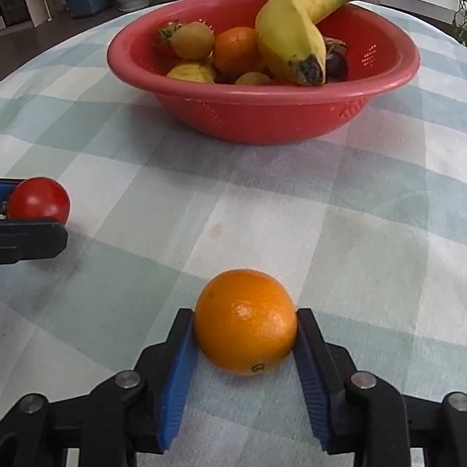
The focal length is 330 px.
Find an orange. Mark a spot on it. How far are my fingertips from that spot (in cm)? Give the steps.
Where the fingertips would meet: at (246, 325), depth ~ 12.9 cm
Orange: at (243, 311), depth ~ 10.2 cm
Forward = object depth - fingertip depth = 10.2 - 12.9 = -2.7 cm
Right of the fingertips ~ -0.1 cm
Down from the fingertips ~ -1.2 cm
Straight-line distance = sqrt(forward**2 + right**2 + down**2) = sqrt((-2.7)**2 + (-0.1)**2 + (-1.2)**2) = 3.0 cm
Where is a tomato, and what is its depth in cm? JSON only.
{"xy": [39, 197], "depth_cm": 12.7}
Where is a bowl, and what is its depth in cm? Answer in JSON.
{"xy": [381, 52], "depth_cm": 18.8}
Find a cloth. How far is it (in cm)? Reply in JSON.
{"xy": [451, 238], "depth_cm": 14.6}
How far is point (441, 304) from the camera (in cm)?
12.8
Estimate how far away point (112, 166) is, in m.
0.188
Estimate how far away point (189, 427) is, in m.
0.108
